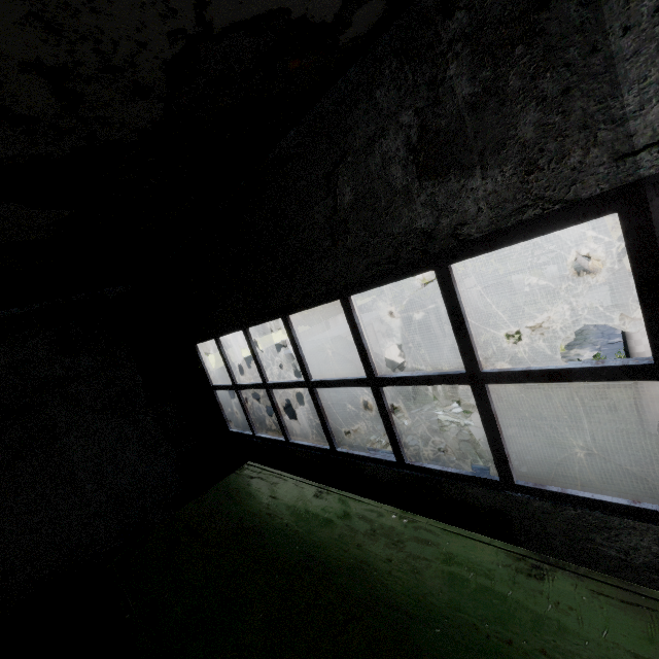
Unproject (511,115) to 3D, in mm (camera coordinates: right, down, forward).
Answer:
(1263, -1484, 2289)

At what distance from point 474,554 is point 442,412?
7.72m

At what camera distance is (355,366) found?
12867mm

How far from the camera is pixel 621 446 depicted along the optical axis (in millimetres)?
6695

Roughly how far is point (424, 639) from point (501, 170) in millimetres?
3120

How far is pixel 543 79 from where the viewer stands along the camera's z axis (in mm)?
2119

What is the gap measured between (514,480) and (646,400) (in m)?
6.25

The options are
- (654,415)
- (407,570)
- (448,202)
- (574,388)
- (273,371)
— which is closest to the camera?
(407,570)

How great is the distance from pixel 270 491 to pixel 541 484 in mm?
2970

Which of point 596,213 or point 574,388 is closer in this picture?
point 596,213

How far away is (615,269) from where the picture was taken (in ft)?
21.9

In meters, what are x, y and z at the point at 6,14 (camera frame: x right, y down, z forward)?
(-1.59, -1.55, 1.62)

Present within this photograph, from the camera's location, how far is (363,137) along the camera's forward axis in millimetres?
3094

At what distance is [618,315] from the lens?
6.93 m

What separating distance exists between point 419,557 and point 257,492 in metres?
2.36

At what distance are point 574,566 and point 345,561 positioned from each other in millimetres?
1580

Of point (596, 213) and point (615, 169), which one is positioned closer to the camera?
point (615, 169)

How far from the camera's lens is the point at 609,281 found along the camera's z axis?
6.80 meters

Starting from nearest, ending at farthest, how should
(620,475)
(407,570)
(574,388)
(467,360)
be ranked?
(407,570)
(467,360)
(620,475)
(574,388)

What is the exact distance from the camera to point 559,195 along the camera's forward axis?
7.39 ft

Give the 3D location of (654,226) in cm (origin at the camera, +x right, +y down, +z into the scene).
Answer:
(199, -63, 202)

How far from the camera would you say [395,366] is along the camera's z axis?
14.5m

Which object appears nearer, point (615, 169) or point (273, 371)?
point (615, 169)
